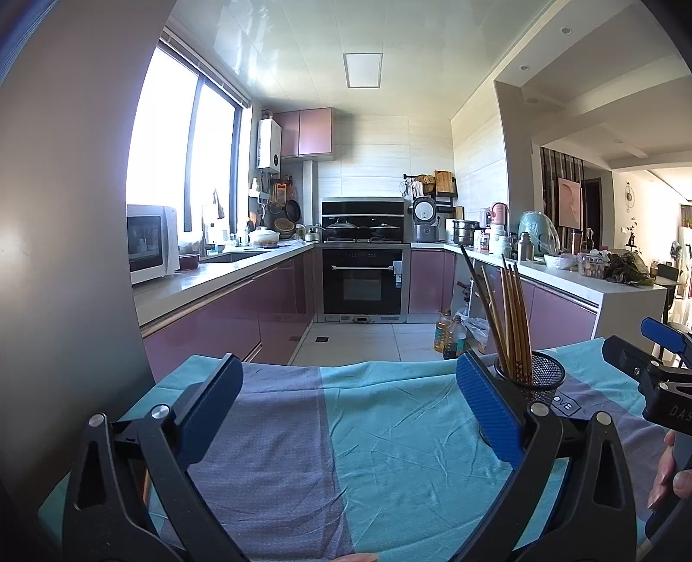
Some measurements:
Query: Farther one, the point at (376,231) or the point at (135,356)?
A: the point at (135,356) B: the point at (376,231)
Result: B
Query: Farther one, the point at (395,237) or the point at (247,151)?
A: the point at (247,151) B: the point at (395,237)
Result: B
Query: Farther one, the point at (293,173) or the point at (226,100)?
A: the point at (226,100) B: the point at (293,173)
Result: B
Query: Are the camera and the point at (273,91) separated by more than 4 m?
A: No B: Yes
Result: A
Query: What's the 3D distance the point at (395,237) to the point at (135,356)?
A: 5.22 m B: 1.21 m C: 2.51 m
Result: C
